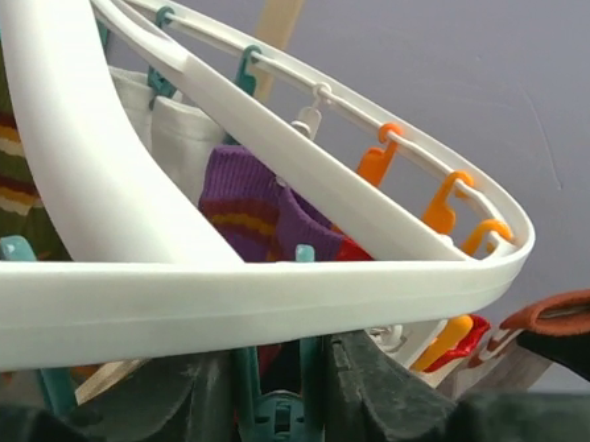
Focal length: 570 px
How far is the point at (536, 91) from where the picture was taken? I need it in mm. 600 mm.
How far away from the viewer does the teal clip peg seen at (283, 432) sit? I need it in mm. 122 mm.
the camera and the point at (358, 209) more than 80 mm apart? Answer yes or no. Yes.
